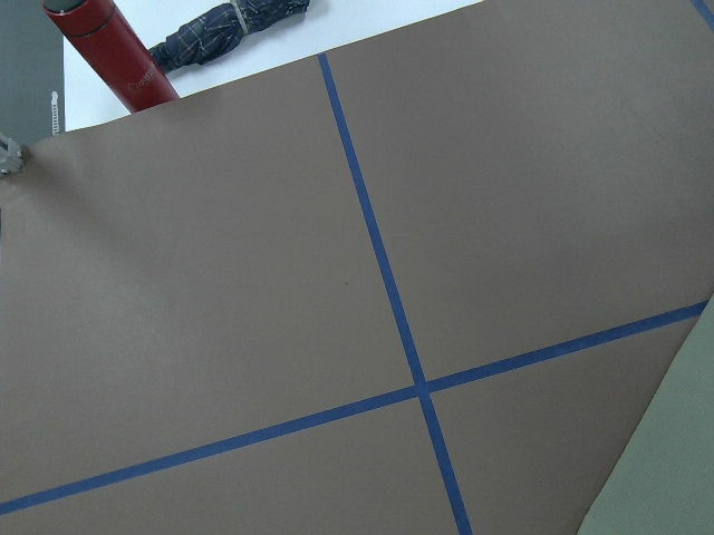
- What's the camera's distance to the spot at [327, 163] in inches? Return JSON.
- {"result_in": 21.5}
- Can you tell if the spot at [672, 167] is more than 10 inches away from the camera? Return JSON.
- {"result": true}
- Please tell me the depth of the spot at [425, 322] as seen from the camera. [inches] Return JSON.
- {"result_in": 18.4}
- Estimate how far from the lens the spot at [145, 399] is. [inches] Return JSON.
- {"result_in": 18.9}
- Verify: the spot at [104, 30] has smaller depth from the camera than the spot at [256, 382]. Return JSON.
- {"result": false}
- What's the camera's distance to the spot at [437, 148] in inches? Return JSON.
- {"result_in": 21.0}
- Kindly provide the distance between the spot at [672, 167] and the spot at [145, 399]. [inches] Return JSON.
- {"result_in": 21.1}
- How far is the spot at [327, 163] to the spot at [256, 382] in inches? Return JSON.
- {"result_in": 9.3}
